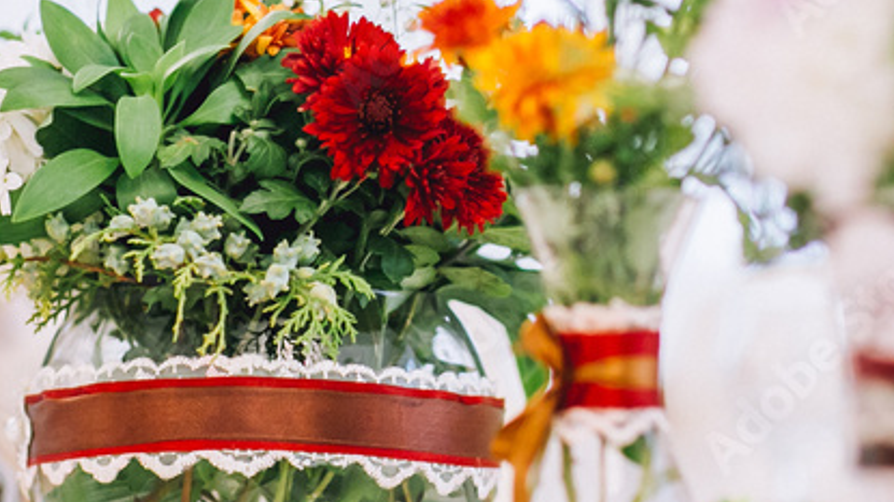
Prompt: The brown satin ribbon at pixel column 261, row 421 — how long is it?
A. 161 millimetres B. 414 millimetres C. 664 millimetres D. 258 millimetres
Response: A. 161 millimetres

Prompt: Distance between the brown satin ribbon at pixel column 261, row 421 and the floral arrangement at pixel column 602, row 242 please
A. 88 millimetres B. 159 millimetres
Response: B. 159 millimetres

